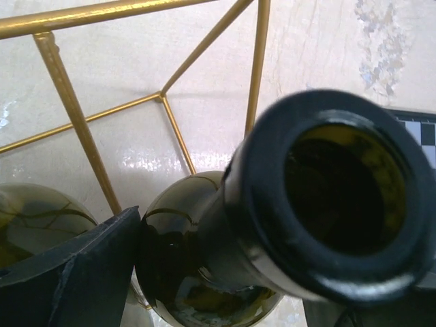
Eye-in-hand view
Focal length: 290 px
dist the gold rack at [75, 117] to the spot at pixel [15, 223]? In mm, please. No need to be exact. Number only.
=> 45
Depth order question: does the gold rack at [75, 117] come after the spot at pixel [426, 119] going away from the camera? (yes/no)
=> no
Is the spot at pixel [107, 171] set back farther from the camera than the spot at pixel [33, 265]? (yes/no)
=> yes
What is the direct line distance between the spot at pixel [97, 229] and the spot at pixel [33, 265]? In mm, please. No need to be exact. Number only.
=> 32
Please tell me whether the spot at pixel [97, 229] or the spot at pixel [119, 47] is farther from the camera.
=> spot at pixel [119, 47]
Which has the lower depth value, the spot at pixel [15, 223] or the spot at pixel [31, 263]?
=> spot at pixel [31, 263]
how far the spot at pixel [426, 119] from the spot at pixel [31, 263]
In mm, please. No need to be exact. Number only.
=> 529
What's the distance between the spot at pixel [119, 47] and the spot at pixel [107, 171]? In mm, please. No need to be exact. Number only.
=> 123
